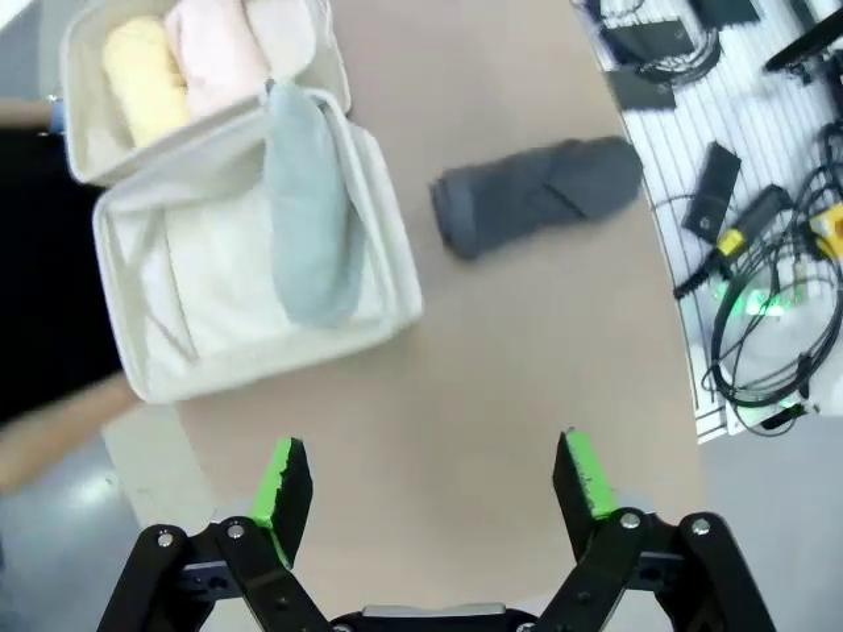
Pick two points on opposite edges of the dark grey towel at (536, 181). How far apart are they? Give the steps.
Real size ≈ 7.2 cm
Edge pixels: (529, 150), (547, 226)
Size in the image = √((547 − 529)² + (226 − 150)²) = 78 px
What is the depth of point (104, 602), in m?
1.607
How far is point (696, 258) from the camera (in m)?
0.609
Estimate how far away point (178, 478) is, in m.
1.487
